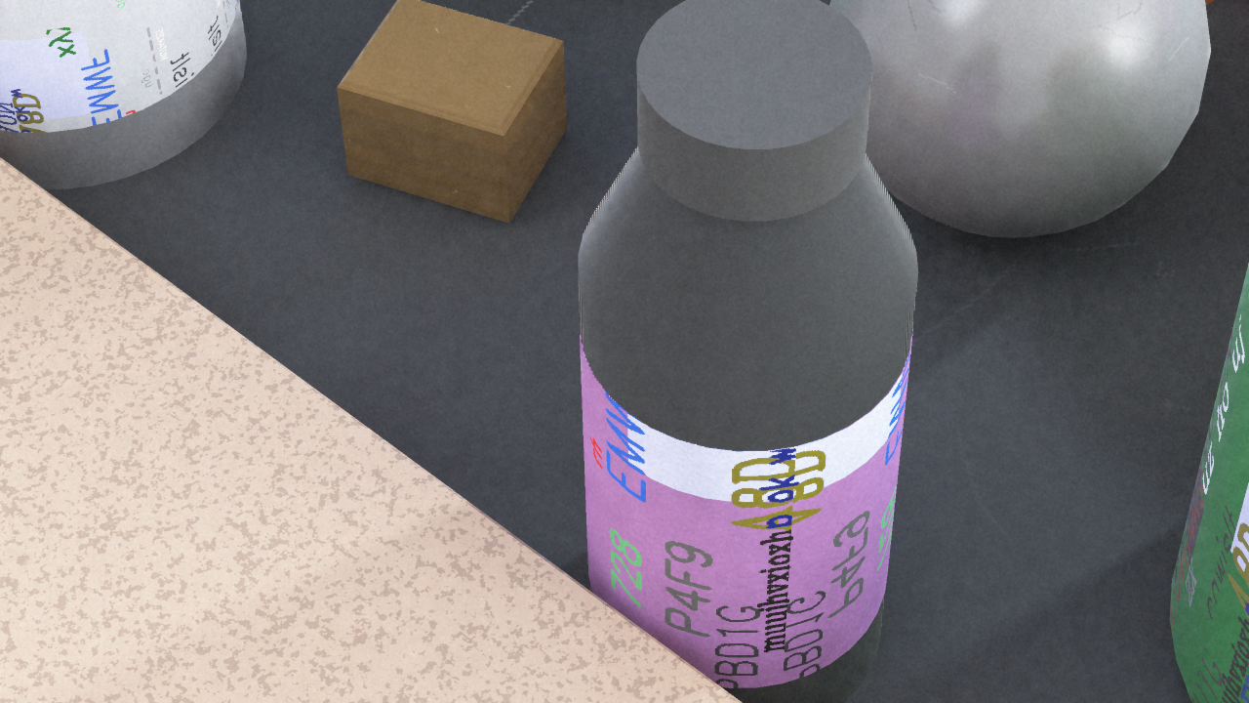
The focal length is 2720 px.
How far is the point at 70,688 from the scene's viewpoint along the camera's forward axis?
1.310 ft

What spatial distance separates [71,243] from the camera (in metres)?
0.457

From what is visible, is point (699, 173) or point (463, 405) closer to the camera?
point (699, 173)

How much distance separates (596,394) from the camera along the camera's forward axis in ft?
1.247

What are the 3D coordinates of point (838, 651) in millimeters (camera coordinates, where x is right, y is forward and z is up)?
(33, 415, -46)

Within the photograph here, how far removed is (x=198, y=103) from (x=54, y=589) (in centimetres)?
12.6

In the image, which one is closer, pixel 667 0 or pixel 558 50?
pixel 558 50

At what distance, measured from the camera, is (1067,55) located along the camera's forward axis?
444mm

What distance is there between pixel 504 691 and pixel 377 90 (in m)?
0.132

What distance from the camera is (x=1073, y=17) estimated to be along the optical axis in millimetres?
444

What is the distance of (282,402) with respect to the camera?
434mm

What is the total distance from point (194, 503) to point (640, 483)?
79mm

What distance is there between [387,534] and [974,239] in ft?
0.440

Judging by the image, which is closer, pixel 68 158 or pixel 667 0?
pixel 68 158

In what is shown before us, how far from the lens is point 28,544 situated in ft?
1.366

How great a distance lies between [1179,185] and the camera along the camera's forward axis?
1.643 feet

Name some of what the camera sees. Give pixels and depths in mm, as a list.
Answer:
- bottle (747, 353): 357 mm

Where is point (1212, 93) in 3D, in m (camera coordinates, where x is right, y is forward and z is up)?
(0.112, 0.516, 0.049)
